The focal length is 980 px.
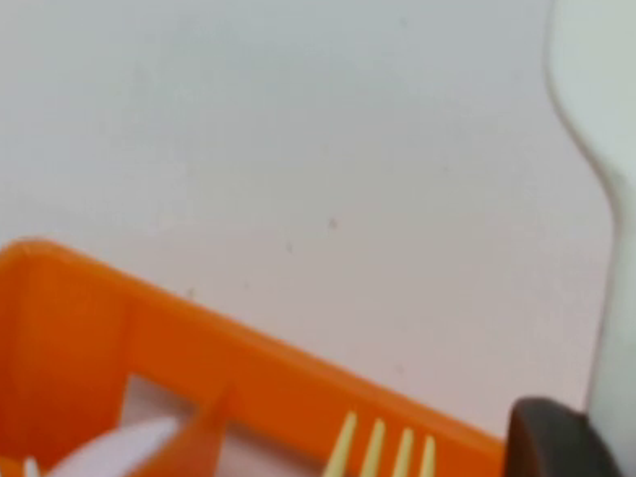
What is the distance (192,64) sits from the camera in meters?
0.289

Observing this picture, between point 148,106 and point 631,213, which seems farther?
point 148,106

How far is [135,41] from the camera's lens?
29.1cm

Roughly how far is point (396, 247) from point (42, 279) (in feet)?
0.340

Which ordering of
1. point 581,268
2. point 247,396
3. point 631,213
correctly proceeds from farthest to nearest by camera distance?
1. point 581,268
2. point 247,396
3. point 631,213

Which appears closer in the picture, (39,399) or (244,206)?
(39,399)

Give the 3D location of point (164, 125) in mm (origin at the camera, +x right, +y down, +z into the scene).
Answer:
(-47, -35, 300)

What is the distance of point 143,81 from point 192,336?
0.087 metres

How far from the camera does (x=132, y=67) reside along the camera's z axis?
295mm

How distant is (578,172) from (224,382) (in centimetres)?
11.1

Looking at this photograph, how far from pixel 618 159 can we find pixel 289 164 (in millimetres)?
192

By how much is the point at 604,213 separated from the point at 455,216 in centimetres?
4.0

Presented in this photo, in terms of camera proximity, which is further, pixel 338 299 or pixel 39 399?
pixel 338 299

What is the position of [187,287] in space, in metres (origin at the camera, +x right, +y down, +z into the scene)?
(-0.043, 0.016, 0.320)

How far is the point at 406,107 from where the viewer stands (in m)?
0.277

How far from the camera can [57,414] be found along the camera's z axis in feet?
0.896

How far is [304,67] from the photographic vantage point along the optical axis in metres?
0.280

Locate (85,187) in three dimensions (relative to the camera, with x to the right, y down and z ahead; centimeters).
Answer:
(-7.6, -1.7, 31.6)

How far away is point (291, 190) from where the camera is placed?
0.297 meters

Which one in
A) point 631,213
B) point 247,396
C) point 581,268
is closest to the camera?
point 631,213

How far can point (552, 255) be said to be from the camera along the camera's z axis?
28.4cm

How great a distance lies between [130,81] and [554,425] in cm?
21.7

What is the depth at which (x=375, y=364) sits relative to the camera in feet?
1.026
